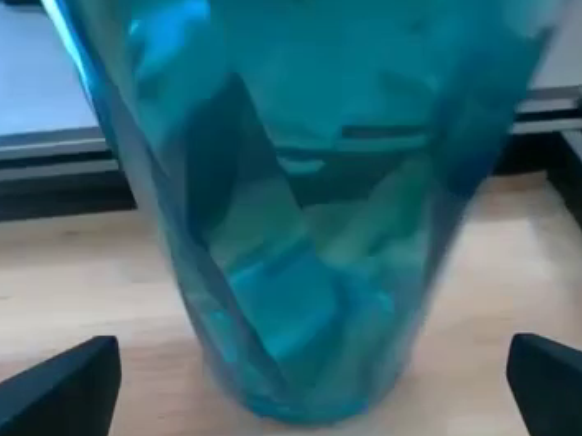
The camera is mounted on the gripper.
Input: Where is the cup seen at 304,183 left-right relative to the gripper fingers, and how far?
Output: 6 millimetres to the left.
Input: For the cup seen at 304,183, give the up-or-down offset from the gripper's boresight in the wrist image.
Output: 39 millimetres up.
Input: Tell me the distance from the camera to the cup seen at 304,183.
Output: 81 millimetres.
